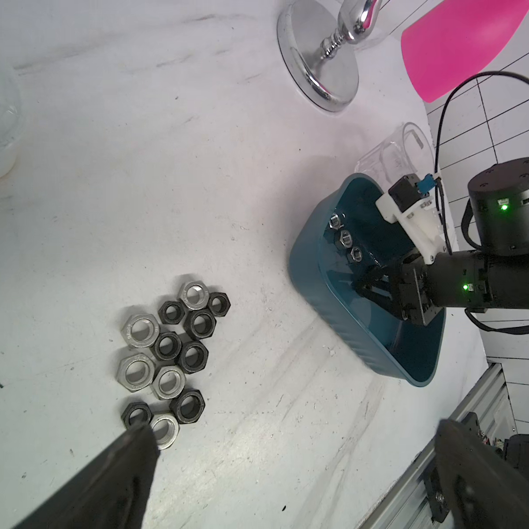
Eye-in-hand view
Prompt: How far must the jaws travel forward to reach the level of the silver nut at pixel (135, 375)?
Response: Approx. 10.5 cm.

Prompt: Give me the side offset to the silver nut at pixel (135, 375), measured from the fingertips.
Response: Left by 11.5 cm.

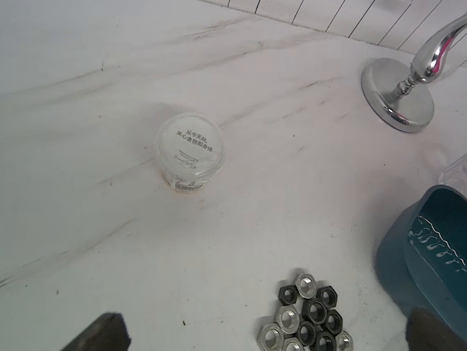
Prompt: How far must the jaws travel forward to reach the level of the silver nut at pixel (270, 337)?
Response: Approx. 12.3 cm.

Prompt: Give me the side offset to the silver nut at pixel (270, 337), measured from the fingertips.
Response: Right by 1.3 cm.

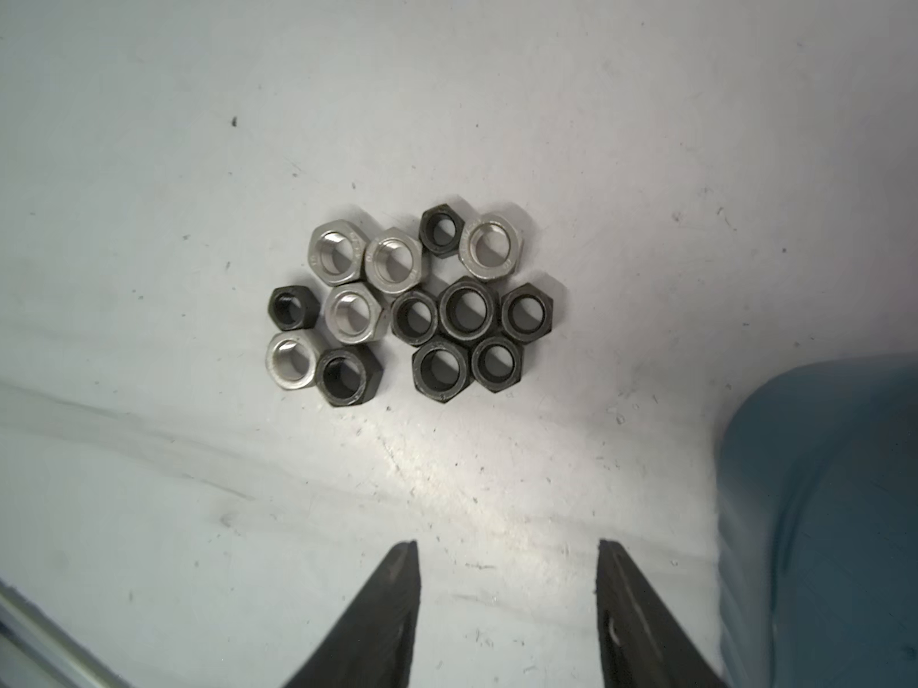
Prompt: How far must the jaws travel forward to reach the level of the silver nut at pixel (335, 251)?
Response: Approx. 10.0 cm.

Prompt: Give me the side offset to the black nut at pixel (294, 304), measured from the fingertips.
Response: Left by 9.8 cm.

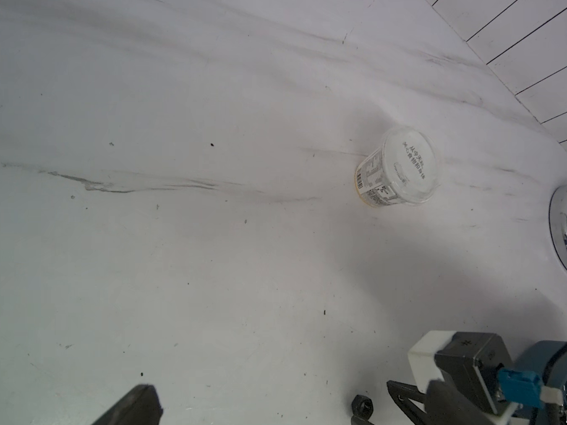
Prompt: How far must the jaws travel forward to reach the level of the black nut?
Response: Approx. 10.8 cm.

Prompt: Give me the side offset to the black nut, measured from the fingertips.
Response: Right by 7.5 cm.

